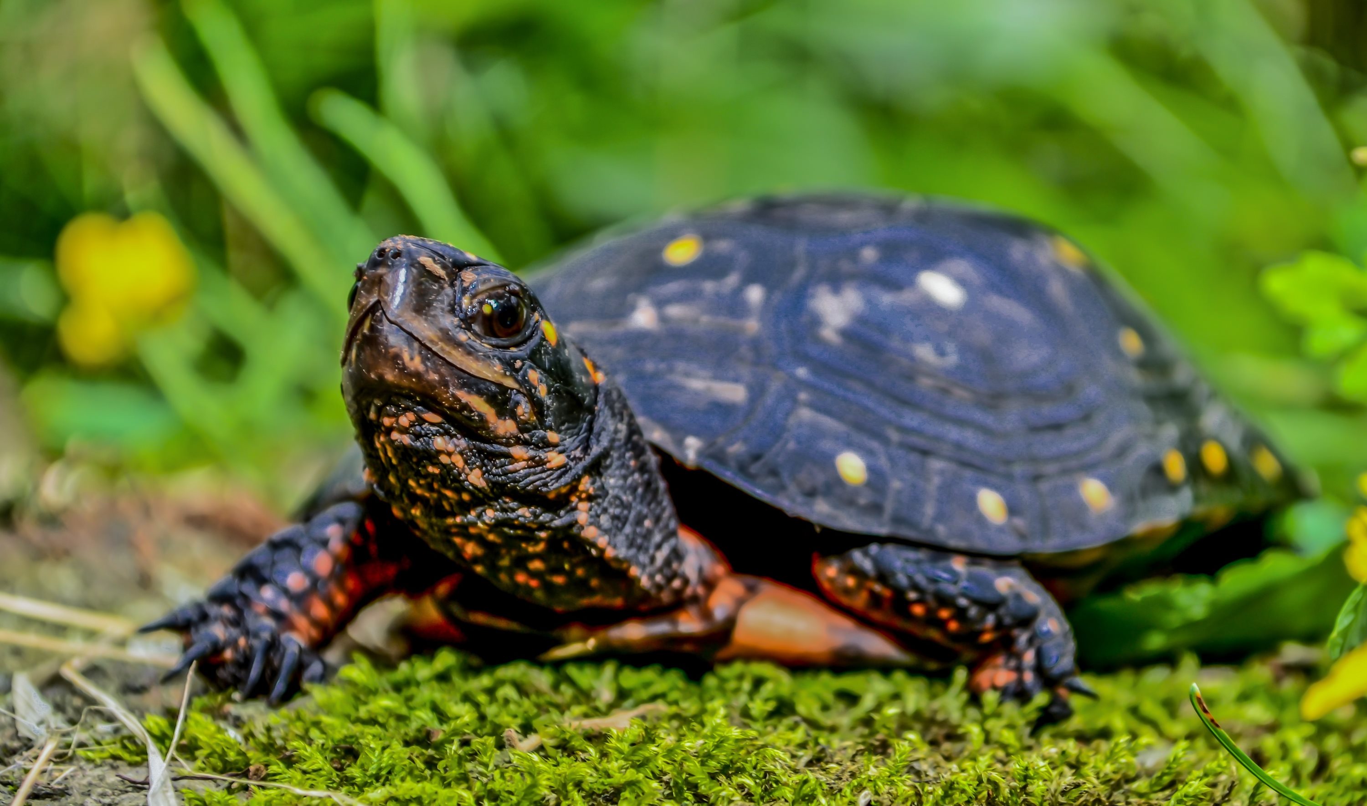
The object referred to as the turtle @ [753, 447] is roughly 4.7 inches long.
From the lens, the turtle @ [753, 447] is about 5.9 inches away.
